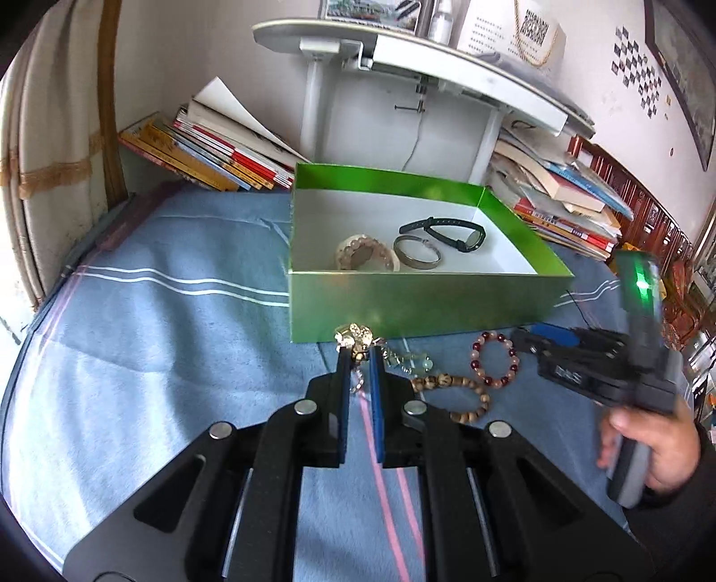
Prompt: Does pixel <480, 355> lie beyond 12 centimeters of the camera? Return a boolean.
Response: true

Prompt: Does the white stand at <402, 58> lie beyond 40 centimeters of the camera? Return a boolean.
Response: false

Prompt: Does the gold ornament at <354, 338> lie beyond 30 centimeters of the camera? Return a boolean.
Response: false

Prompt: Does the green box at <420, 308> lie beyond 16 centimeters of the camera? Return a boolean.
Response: true

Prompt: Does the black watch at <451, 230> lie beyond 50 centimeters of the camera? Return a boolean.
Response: false

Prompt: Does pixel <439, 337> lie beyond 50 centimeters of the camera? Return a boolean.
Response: false

